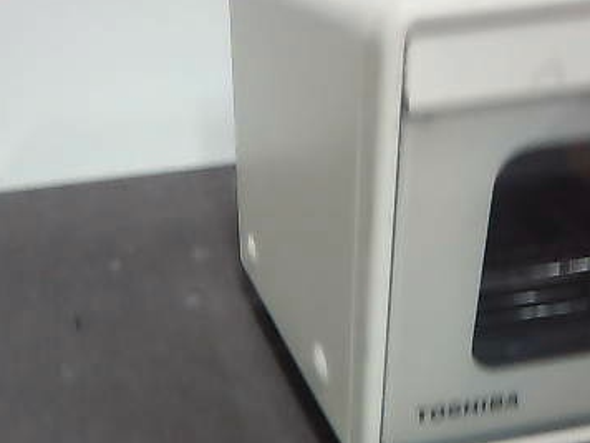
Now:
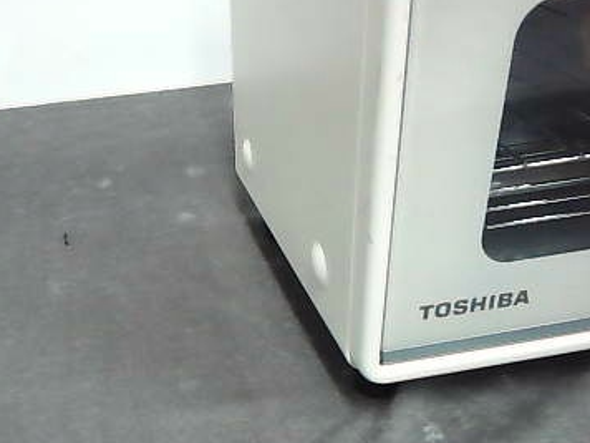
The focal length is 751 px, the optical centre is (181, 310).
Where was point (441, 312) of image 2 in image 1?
[436, 415]
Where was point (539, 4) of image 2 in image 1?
[516, 154]
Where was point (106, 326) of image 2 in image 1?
[118, 413]
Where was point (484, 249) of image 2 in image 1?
[475, 359]
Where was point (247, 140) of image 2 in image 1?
[251, 235]
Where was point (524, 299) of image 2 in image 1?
[514, 402]
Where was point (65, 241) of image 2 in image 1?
[77, 325]
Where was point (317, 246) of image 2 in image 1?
[318, 346]
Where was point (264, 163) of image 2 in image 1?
[267, 260]
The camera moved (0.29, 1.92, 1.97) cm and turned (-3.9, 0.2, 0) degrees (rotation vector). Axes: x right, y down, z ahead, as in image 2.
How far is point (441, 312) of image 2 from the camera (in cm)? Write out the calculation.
Match in image 1: (436, 415)
Lens distortion: small
Corrected for the turn = (436, 415) rotated by (3.9, -0.2, 0) degrees = (431, 363)
Parallax in y = 363 − 312 = 51 px
Pixels from centre = 363 − 310 = 53 px
Depth = (focal length × move down − pixels from centre × move ahead) / parallax = (751 × 1.92 − 53 × 1.97) / 51 = (1441.92 − 104.41) / 51 = 1337.51 / 51 = 26.2 cm
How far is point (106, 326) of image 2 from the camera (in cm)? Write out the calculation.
Match in image 1: (118, 413)
Lens distortion: small
Corrected for the turn = (118, 413) rotated by (3.9, -0.2, 0) degrees = (116, 361)
Parallax in y = 361 − 326 = 35 px
Pixels from centre = 361 − 310 = 51 px
Depth = (focal length × move down − pixels from centre × move ahead) / parallax = (751 × 1.92 − 51 × 1.97) / 35 = (1441.92 − 100.47) / 35 = 1341.45 / 35 = 38.3 cm
